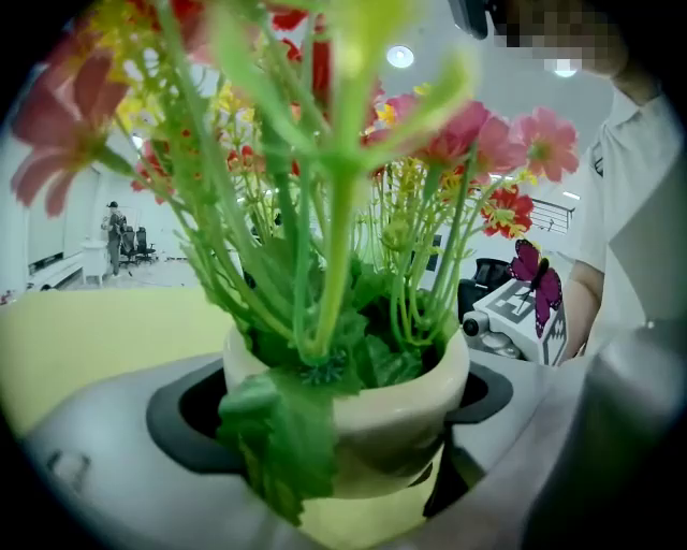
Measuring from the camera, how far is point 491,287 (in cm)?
73.7
